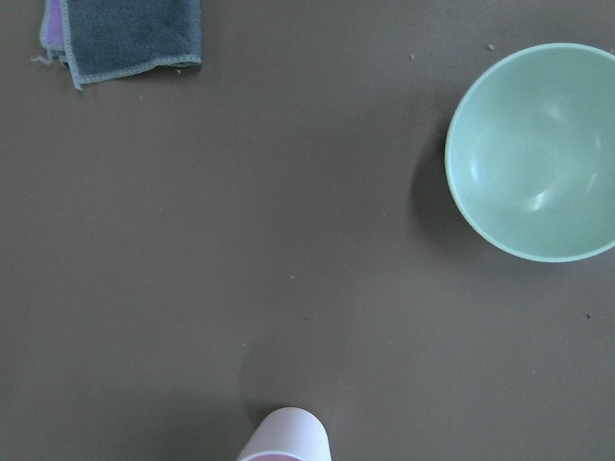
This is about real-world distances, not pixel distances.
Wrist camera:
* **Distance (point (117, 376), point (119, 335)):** 3.6 cm.
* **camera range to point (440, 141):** 33.5 cm.
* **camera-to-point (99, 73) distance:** 35.3 cm.
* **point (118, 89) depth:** 35.6 cm.
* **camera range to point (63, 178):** 36.5 cm.
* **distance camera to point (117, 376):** 37.3 cm.
